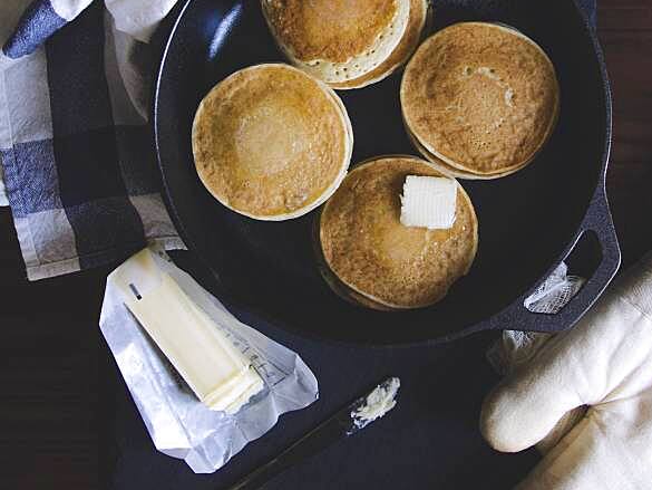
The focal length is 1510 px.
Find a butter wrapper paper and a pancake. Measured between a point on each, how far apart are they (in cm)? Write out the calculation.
Butter wrapper paper: at (177, 399), depth ≈ 100.1 cm
Pancake: at (334, 0), depth ≈ 96.0 cm
Difference across the image ≈ 28.1 cm
Depth difference = 100.1 − 96.0 = 4.1 cm
Straight-line distance = √(difference across the image² + depth difference²) = √(28.1² + 4.1²) = 28.4 cm
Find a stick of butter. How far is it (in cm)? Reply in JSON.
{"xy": [186, 335], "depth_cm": 99.1}
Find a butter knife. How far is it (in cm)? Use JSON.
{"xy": [276, 468], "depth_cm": 99.8}
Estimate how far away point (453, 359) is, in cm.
100.8
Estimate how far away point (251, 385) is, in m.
0.990
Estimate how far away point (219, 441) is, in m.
1.004
